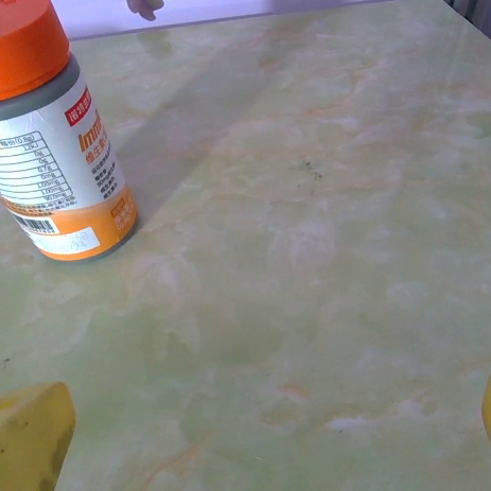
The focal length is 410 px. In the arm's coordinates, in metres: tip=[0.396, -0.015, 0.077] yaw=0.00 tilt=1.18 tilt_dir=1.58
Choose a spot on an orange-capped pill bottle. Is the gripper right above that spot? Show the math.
Orange-capped pill bottle: at (32, 124)
Where the gripper would land: (284, 473)
Gap right in the picture: about -0.084 m
Gap up in the picture: about 0.093 m
Picture right, in the arm's axes = (cos(yaw), sin(yaw)) = (cos(0.00), sin(0.00)) = (1.000, 0.000)
Picture up, in the arm's axes = (-sin(yaw), cos(yaw)) = (0.000, 1.000)
Move = gap right * picture right + gap up * picture up = -0.084 * (1.000, 0.000) + 0.093 * (0.000, 1.000) = (-0.084, 0.093) m
Target = tip + move = (0.396, -0.015) + (-0.084, 0.093) = (0.312, 0.078) m
Length of the move = sqrt((-0.084)^2 + 0.093^2) = 0.125 m
Lined up (within 0.02 m)? 0.125 >= 0.02, so no
